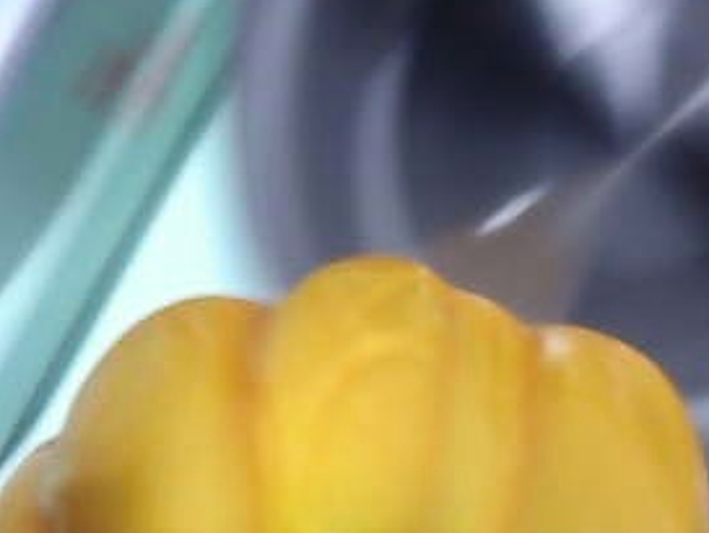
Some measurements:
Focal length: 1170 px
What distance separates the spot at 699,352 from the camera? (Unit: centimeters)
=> 21.7 centimeters.
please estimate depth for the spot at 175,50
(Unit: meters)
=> 0.238 meters.
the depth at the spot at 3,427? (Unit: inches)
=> 10.1 inches.
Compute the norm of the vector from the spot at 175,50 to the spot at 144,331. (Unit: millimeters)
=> 134 millimeters.
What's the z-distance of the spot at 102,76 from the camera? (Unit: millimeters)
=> 232 millimeters.
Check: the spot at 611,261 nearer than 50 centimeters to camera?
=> Yes.
